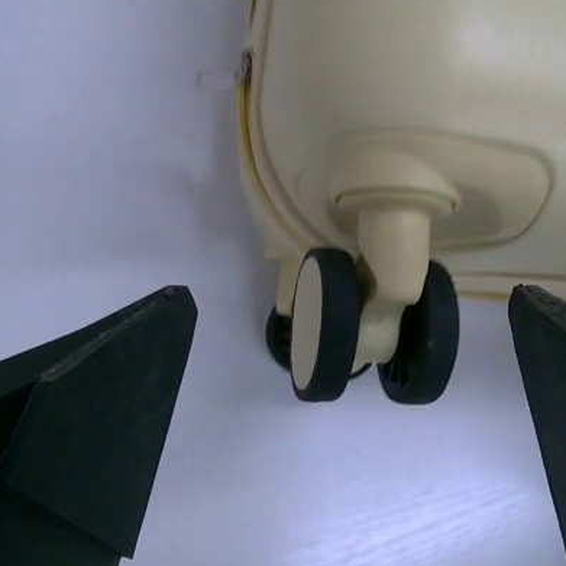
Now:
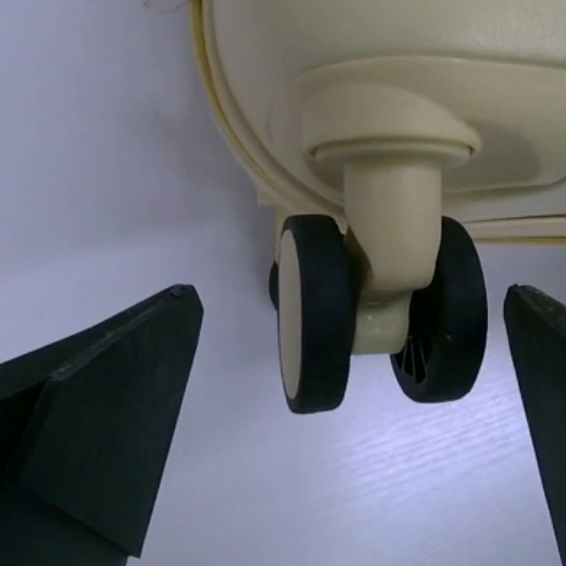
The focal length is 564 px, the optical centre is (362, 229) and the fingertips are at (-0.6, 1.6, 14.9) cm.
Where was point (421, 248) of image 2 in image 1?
[414, 272]
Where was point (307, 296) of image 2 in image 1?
[326, 302]
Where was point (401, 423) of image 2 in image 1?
[373, 472]
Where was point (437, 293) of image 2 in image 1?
[423, 309]
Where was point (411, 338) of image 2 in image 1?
[399, 351]
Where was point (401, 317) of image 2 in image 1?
[393, 330]
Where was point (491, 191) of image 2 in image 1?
[463, 245]
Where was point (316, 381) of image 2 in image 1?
[328, 367]
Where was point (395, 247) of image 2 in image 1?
[395, 269]
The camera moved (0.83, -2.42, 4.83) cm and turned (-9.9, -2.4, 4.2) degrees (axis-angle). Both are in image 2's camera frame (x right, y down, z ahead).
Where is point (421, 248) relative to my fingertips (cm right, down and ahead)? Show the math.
Same point in image 1: (414, 272)
Lens distortion: small
Without the rotation = (414, 272) rotated by (9.9, 2.4, -4.2) degrees = (438, 169)
Shift in y = 169 - 248 = -79 px
Pixels from centre = 169 - 229 = -60 px
Depth = (focal length · move down - pixels from centre · move ahead) / shift = (564 · (-2.42) - (-60) · 4.83) / (-79) = (-1364.88 - (-289.8)) / (-79) = -1075.08 / (-79) = 13.6 cm
Right of the camera = (x - centre x) · depth / focal length = (421 - 362) · 13.6 / 564 = 1.4 cm
Down from the camera = (y - centre y) · depth / focal length = (248 - 229) · 13.6 / 564 = 0.5 cm
From the fingertips = (right, down, depth) - fingertips = (1.4, 0.5, 13.6) - (-0.6, 1.6, 14.9) = (2.0, -1.1, -1.3) cm
If I closed now, would that point be between the fingertips? no
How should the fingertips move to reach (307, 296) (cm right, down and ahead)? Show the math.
Same point in image 1: (326, 302)
Lens distortion: small
Without the rotation = (326, 302) rotated by (9.9, 2.4, -4.2) degrees = (352, 206)
Shift in y = 206 - 296 = -90 px
Pixels from centre = 206 - 229 = -23 px
Depth = (focal length · move down - pixels from centre · move ahead) / shift = (564 · (-2.42) - (-23) · 4.83) / (-90) = (-1364.88 - (-111.09)) / (-90) = -1253.79 / (-90) = 13.9 cm
Right of the camera = (x - centre x) · depth / focal length = (307 - 362) · 13.9 / 564 = -1.4 cm
Down from the camera = (y - centre y) · depth / focal length = (296 - 229) · 13.9 / 564 = 1.7 cm
From the fingertips = (right, down, depth) - fingertips = (-1.4, 1.7, 13.9) - (-0.6, 1.6, 14.9) = (-0.8, 0.1, -1.0) cm
If I closed now, would that point be between the fingertips? yes
